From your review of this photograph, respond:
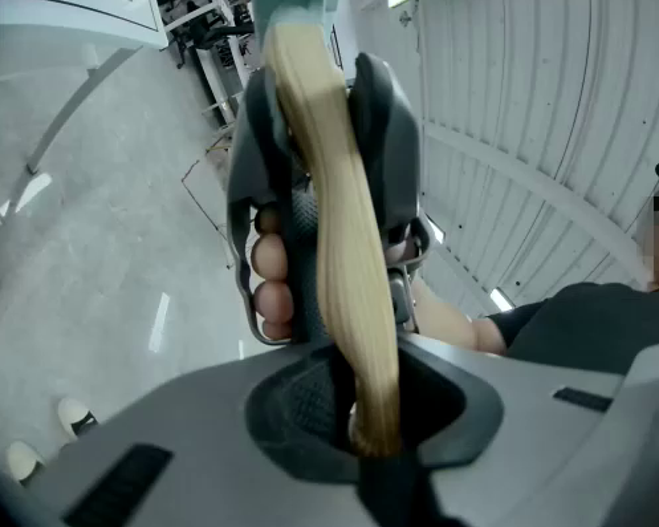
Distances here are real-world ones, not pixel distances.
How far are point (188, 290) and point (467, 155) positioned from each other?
9.777ft

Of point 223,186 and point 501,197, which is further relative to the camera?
point 223,186

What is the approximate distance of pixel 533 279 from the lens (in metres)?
1.53

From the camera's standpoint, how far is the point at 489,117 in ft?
4.02

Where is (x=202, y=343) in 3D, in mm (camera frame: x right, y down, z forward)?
(-822, 517, 1196)

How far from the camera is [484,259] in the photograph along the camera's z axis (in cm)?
226.8

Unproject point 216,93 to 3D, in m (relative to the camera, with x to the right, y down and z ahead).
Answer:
(-1.774, -2.382, 2.204)

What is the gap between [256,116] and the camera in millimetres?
82

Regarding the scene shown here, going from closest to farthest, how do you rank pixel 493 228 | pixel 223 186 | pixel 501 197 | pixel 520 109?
1. pixel 520 109
2. pixel 501 197
3. pixel 493 228
4. pixel 223 186

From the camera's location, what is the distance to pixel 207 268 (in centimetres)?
156.8

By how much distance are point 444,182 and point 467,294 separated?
6.291 feet

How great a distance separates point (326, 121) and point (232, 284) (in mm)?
2001

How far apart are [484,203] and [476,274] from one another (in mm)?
1211

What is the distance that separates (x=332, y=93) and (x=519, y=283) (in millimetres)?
2834

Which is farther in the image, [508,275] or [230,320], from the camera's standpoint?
[508,275]

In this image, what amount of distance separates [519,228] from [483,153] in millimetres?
895

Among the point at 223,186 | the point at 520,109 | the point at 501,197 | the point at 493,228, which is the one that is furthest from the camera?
the point at 223,186

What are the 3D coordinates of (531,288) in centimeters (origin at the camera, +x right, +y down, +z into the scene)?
(226.2, 37.1, 160.8)

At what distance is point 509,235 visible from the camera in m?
1.66

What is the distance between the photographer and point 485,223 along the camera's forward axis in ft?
6.49

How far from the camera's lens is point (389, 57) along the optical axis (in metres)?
2.08

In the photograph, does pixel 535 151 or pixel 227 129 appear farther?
pixel 227 129

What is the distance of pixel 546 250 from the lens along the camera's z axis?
1246 millimetres
